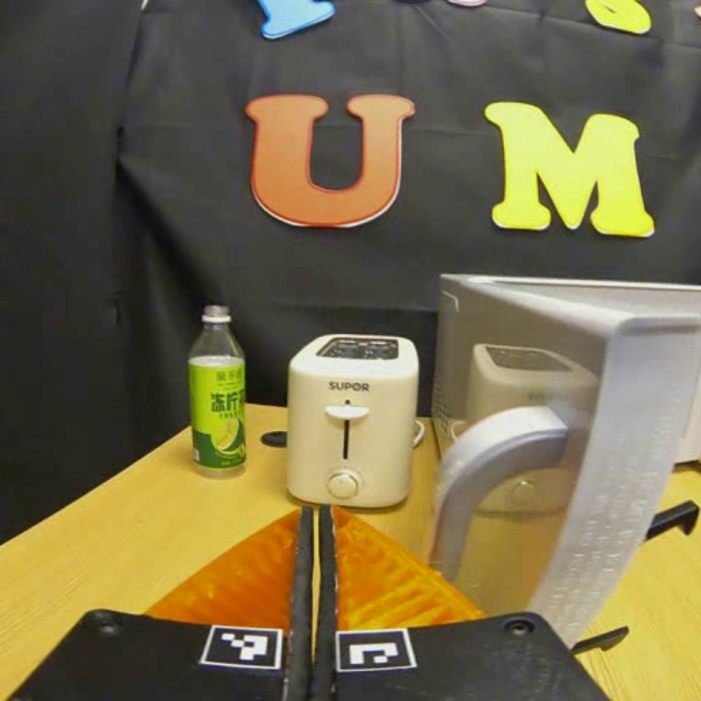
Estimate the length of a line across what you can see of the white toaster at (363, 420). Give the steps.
Physical size ≈ 11.4 cm
Endpoints: (288, 419), (415, 422)
Size in the image = √((415 - 288)² + (422 - 419)²) = 127 px
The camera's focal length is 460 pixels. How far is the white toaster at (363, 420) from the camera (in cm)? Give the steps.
Depth = focal length · physical size / size in the image = 460 · 11.4 / 127 = 41.3 cm
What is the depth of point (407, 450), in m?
0.40
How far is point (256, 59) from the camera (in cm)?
78.1
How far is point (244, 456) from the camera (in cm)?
47.9
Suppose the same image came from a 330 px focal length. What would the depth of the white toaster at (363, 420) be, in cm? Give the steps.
Depth = focal length · physical size / size in the image = 330 · 11.4 / 127 = 29.6 cm
